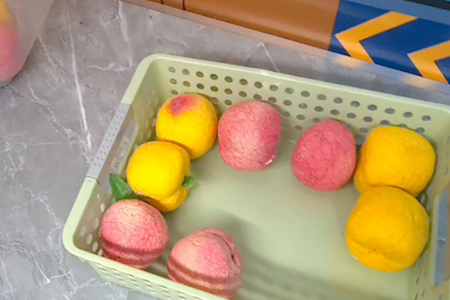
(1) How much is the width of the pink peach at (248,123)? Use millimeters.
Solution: 56 millimetres
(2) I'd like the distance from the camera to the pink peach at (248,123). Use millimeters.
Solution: 423 millimetres
